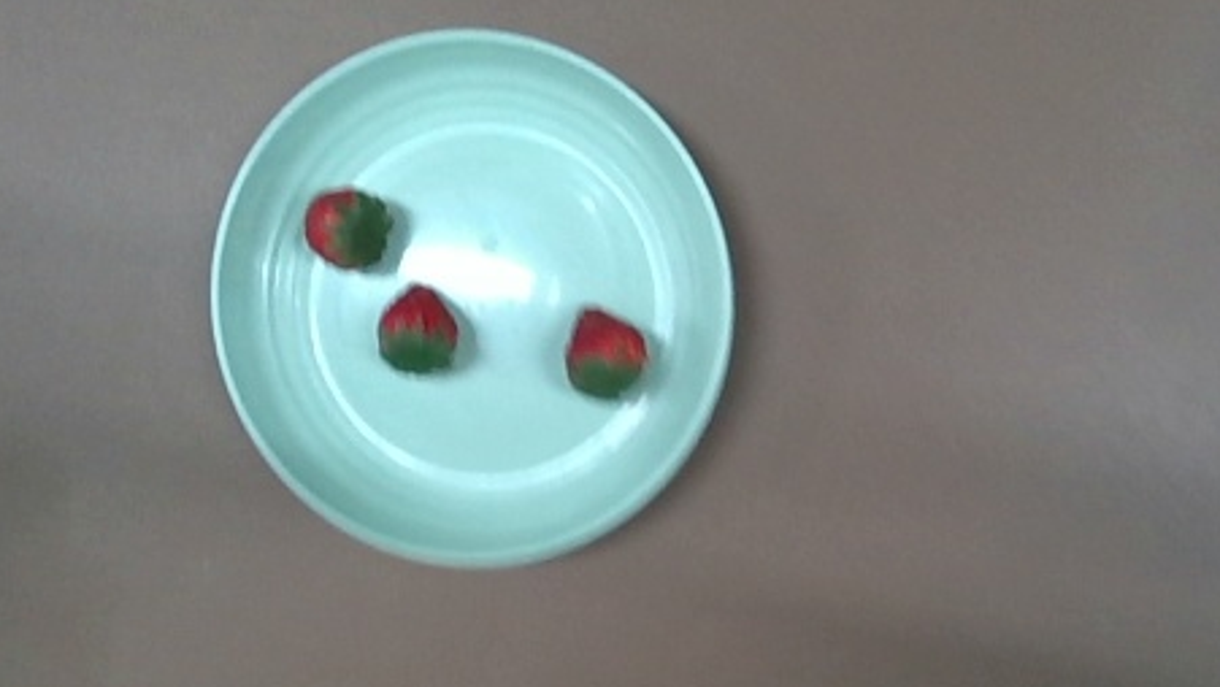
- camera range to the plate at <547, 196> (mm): 408
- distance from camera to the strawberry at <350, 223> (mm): 388
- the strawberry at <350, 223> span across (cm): 3
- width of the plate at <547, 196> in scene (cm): 20
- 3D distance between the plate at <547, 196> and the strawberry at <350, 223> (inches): 3
